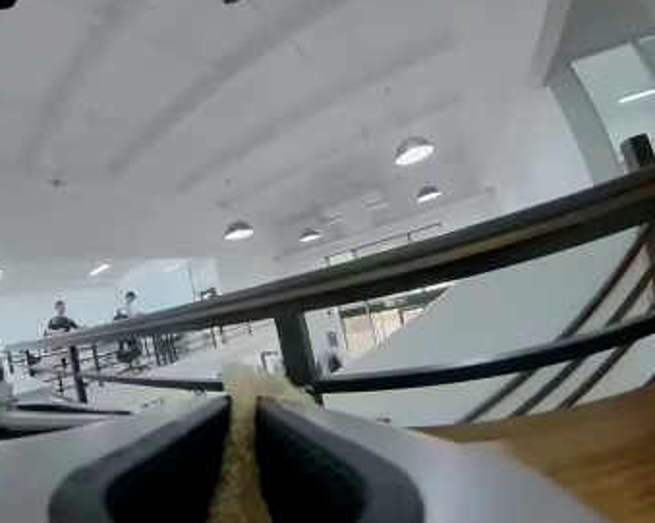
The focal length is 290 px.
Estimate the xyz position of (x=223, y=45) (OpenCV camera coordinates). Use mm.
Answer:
(-989, -2349, 2510)

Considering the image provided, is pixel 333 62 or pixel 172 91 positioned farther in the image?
pixel 333 62

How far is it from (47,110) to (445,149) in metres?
6.037

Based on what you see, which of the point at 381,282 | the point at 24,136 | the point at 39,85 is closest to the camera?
the point at 381,282

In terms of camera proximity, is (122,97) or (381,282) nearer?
(381,282)

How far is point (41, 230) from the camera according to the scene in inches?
111.59

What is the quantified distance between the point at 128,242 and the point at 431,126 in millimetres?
5446

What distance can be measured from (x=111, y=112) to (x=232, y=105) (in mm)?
1563

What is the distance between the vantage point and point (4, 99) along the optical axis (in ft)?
4.897

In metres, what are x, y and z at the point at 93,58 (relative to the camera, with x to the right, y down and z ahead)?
(-2.122, -2.017, 1.811)

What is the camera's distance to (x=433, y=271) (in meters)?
0.489

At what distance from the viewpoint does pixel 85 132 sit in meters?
2.558

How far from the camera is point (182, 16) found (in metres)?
1.953

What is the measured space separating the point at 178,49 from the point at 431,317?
3.364 metres

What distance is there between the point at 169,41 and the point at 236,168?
2.519 meters

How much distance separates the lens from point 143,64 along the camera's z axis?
2232mm

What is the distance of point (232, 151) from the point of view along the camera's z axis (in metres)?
4.230

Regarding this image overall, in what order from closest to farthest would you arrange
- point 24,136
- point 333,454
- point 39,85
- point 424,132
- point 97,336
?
1. point 333,454
2. point 97,336
3. point 39,85
4. point 24,136
5. point 424,132

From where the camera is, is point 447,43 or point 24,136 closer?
point 24,136

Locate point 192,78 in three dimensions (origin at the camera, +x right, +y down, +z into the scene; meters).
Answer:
(-1.465, -2.176, 2.749)

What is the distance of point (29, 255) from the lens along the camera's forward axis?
2.857 meters

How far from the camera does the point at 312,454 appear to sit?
3.15 inches

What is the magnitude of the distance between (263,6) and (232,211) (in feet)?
12.038
